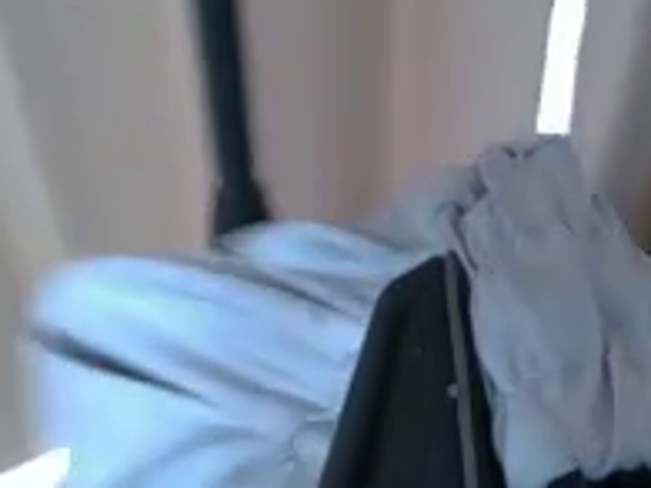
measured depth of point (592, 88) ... 0.647 m.
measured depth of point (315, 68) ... 0.695 m.
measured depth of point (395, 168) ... 0.735 m.
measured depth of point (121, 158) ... 0.816 m.
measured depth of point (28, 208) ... 0.886 m.
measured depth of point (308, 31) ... 0.676 m.
